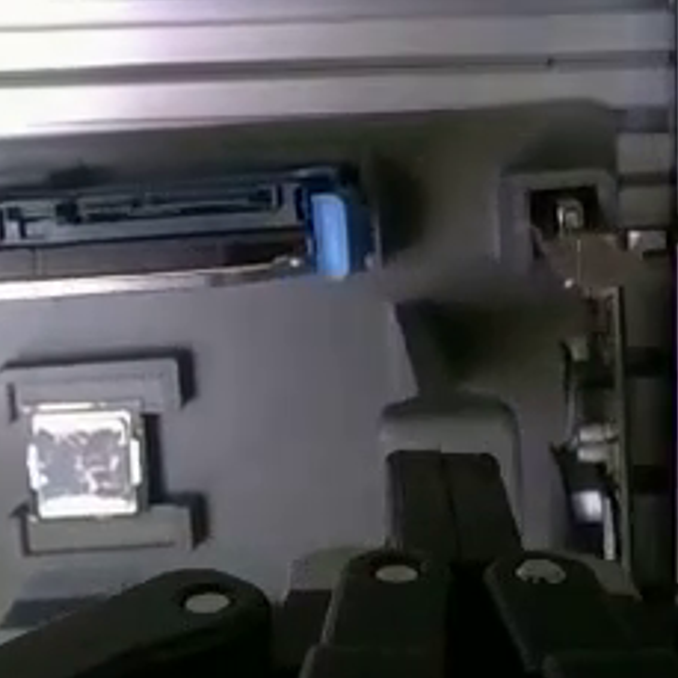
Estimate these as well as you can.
1. How far into the scene is the small silver chip at (84, 451), counting from the camera (mm)?
363 millimetres.
2. Tell me if the small silver chip at (84, 451) is wider than 70 millimetres. Answer yes or no.
No.
